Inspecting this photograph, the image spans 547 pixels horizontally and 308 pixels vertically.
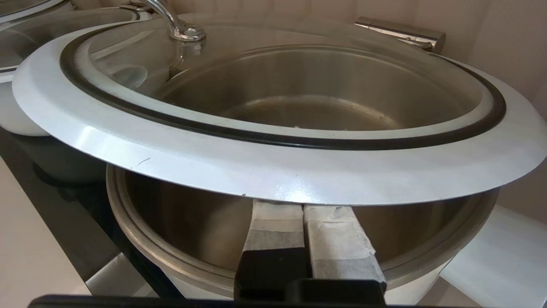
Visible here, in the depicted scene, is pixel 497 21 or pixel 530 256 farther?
pixel 497 21

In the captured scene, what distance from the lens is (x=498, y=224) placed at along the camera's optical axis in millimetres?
173

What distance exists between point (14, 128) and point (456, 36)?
66.9cm

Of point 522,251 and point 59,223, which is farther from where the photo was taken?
point 59,223

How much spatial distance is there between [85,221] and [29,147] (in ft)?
0.779

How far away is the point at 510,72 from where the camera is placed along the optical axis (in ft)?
0.968

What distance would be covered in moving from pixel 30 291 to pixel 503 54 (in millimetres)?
544

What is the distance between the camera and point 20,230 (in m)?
0.324

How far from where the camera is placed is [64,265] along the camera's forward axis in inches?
11.23

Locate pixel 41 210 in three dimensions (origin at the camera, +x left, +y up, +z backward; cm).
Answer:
(29.6, -7.0, -34.5)

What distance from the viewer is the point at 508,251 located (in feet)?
0.532

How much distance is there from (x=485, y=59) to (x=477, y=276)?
256mm

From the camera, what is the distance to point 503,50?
0.293 metres

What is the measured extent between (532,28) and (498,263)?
0.257 metres

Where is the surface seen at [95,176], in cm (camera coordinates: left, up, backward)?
(25.5, -2.9, -38.7)

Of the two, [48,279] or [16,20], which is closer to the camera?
[48,279]

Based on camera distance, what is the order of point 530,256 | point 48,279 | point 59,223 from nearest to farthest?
point 530,256
point 48,279
point 59,223

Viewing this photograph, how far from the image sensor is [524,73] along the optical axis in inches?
11.43

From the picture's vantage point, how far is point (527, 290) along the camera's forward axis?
149 millimetres

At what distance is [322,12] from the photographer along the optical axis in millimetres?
401

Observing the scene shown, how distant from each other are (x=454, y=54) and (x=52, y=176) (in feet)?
1.831

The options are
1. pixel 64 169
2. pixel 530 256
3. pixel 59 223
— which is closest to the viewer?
pixel 530 256

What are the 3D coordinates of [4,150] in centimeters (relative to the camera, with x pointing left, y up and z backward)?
(44.7, 0.8, -45.1)
